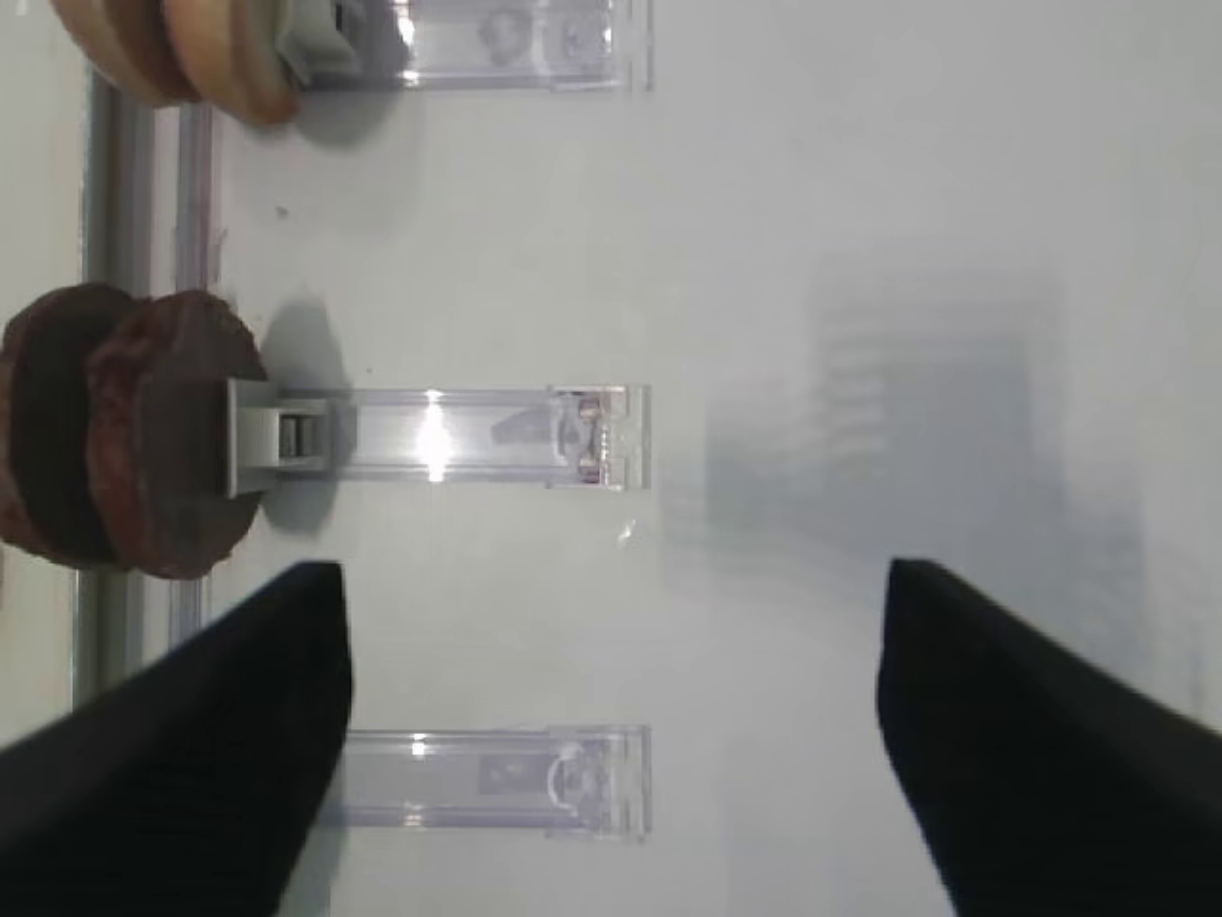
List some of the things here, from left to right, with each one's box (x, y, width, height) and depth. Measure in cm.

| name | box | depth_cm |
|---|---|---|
| brown burger patty | [0, 285, 136, 282] | 27.1 |
| tan burger bun | [52, 0, 147, 107] | 27.4 |
| brown burger patty | [88, 290, 179, 289] | 26.7 |
| tan burger bun | [164, 0, 134, 126] | 27.4 |
| white plastic clip | [227, 380, 103, 117] | 30.9 |
| clear plastic rail | [229, 380, 420, 115] | 34.5 |
| clear plastic rail | [277, 0, 376, 92] | 32.9 |
| clear plastic rail | [319, 726, 332, 115] | 34.4 |

